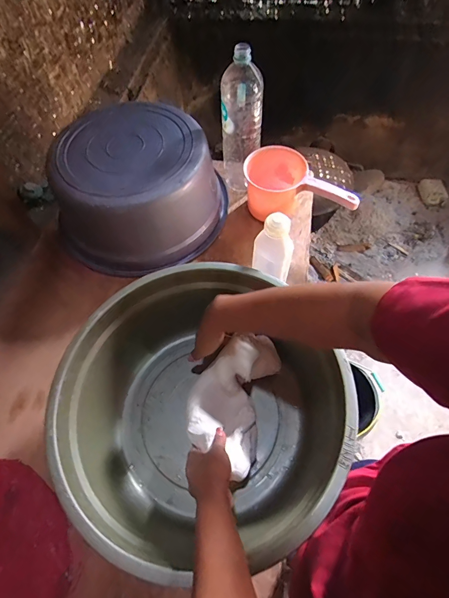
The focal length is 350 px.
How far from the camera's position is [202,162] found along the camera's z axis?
724 millimetres

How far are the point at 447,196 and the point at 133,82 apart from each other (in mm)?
2018

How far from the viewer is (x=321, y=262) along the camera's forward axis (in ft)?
6.277

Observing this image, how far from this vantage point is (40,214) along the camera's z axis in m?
1.012

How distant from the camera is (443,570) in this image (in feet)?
0.692

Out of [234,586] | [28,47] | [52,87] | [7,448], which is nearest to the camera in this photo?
[234,586]

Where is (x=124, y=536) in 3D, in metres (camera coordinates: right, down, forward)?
(-0.122, 0.291, 0.425)

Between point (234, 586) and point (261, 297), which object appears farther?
point (261, 297)

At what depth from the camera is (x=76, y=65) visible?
45.16 inches

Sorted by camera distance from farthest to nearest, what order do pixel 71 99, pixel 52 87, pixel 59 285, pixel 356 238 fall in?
pixel 356 238
pixel 71 99
pixel 52 87
pixel 59 285

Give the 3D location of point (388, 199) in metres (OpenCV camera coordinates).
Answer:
(1.011, -0.615, 2.135)

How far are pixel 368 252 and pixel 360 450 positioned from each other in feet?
3.480

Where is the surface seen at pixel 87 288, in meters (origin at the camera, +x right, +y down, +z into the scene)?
(-0.305, -0.024, 0.770)

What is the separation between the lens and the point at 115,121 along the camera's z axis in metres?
0.746

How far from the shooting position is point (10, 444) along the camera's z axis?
1.987ft

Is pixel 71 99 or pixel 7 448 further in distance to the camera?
pixel 71 99

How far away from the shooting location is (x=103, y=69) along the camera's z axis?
1342 mm

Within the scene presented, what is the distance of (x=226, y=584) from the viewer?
301 millimetres

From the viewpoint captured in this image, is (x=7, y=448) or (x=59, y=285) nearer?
(x=7, y=448)

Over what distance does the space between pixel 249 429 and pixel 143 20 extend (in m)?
1.768

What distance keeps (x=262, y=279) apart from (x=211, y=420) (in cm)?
24.1

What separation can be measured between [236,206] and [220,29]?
125.8 cm

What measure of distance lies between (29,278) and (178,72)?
1512 mm
